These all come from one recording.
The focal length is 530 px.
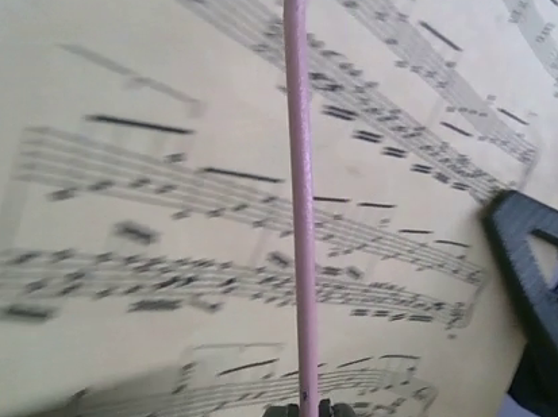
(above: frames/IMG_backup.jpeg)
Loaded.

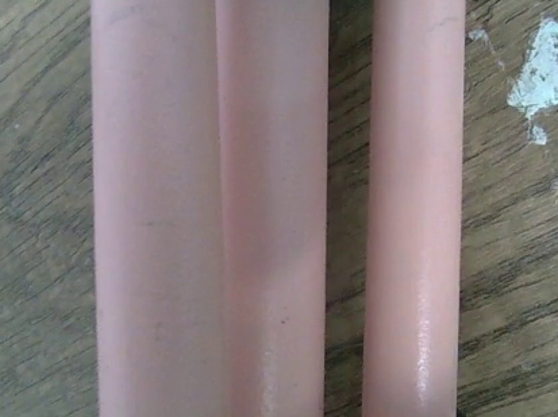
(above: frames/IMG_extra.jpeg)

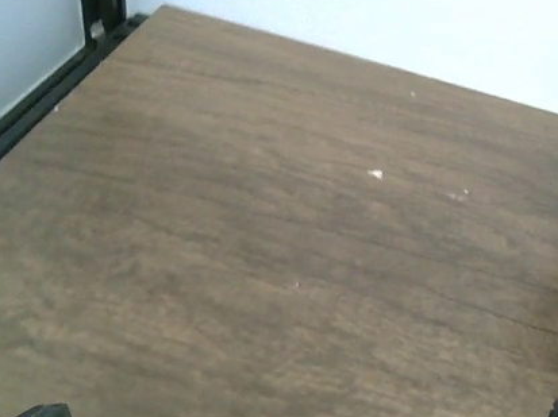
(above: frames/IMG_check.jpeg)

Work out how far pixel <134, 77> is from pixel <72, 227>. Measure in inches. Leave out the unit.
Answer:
6.2
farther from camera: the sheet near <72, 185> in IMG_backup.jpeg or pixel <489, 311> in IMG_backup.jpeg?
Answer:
pixel <489, 311> in IMG_backup.jpeg
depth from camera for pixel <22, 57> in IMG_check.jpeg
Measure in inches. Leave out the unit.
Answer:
16.8
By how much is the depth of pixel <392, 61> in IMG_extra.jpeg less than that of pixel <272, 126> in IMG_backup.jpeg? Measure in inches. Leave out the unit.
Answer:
0.9
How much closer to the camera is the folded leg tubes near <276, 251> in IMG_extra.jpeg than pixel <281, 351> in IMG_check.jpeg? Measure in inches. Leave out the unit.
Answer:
6.7
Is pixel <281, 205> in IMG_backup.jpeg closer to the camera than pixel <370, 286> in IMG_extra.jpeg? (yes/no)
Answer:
No.
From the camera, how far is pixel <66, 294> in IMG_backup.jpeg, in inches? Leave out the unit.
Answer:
3.4
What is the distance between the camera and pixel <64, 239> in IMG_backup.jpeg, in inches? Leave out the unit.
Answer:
3.3
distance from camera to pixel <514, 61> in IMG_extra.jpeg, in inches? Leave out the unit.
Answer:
3.7
